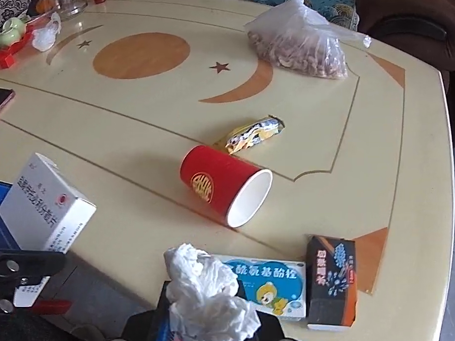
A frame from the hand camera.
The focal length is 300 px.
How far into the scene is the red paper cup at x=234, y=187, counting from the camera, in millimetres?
301 mm

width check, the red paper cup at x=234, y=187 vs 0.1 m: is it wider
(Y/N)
N

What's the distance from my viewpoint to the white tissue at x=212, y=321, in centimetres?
9.2 cm

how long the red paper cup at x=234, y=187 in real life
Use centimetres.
10.2 cm

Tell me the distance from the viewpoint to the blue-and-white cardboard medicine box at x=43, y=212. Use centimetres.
16.5 cm

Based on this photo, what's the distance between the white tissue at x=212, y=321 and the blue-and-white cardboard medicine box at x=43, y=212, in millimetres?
128 mm

